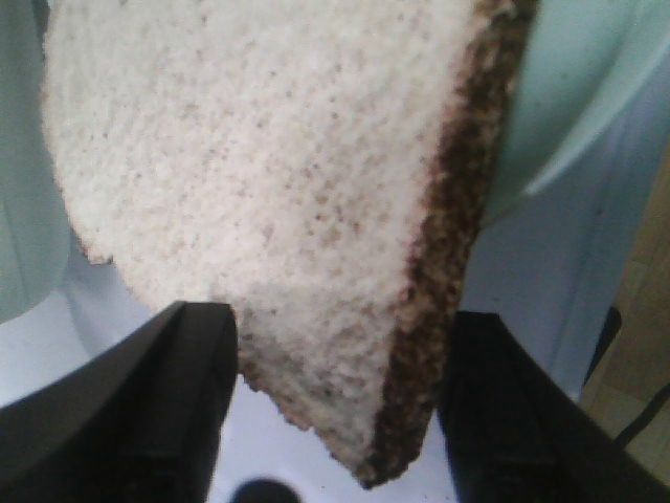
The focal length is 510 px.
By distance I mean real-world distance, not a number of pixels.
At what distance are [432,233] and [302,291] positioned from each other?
0.04 m

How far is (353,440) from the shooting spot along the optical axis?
0.346 feet

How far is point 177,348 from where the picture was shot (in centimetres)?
9.8

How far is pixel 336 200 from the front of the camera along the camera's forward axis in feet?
0.34

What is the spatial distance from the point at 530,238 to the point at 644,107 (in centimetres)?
3.6

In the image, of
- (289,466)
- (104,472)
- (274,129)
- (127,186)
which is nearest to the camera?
(104,472)

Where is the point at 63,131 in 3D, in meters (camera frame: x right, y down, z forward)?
(-0.083, -0.029, 0.157)

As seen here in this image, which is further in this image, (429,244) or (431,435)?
(431,435)

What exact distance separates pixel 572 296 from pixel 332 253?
57 millimetres

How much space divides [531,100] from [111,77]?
10.9cm

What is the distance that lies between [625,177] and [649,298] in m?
0.91

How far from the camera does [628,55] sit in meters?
0.09

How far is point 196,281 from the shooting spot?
136 millimetres

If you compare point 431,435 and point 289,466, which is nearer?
point 431,435

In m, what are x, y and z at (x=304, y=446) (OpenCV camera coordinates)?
(-0.013, 0.086, 0.204)

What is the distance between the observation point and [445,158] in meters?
0.09

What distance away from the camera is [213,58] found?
12.0cm

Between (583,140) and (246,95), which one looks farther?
(246,95)

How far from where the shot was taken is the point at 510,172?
10.3 centimetres

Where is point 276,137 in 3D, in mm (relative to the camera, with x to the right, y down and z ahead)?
(-13, -20, 112)

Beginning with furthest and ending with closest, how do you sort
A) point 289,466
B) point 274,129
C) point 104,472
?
point 289,466 → point 274,129 → point 104,472

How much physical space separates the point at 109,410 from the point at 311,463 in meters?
0.15

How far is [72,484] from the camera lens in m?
0.07
